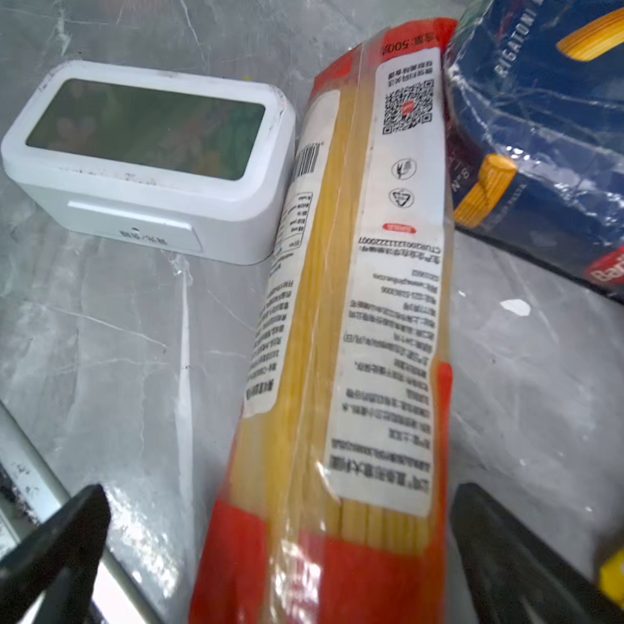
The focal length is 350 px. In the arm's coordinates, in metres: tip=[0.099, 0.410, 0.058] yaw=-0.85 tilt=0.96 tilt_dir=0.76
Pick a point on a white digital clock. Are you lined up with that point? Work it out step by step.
White digital clock: at (145, 156)
Where the gripper would land if lowered straight down: (274, 500)
Offset right in the picture ≈ -0.057 m
Offset up in the picture ≈ 0.130 m
Picture right, in the arm's axes = (cos(yaw), sin(yaw)) = (cos(-0.85), sin(-0.85)) = (0.660, -0.751)
Picture up, in the arm's axes = (-sin(yaw), cos(yaw)) = (0.751, 0.660)
Move = offset right × picture right + offset up × picture up = -0.057 × (0.660, -0.751) + 0.130 × (0.751, 0.660) = (0.060, 0.129) m
Target = tip + move = (0.099, 0.410) + (0.060, 0.129) = (0.159, 0.539) m
Length of the move = √(0.060² + 0.129²) = 0.142 m
Lined up (within 0.02 m)? 0.142 ≥ 0.02, so no
